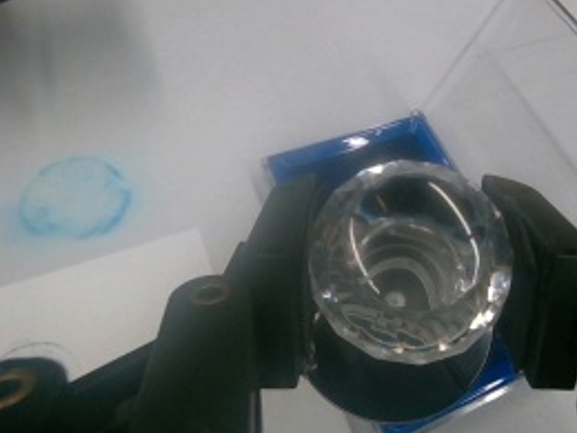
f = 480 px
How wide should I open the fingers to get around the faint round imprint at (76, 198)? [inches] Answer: 1.9 in
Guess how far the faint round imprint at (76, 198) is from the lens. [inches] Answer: 8.8 in
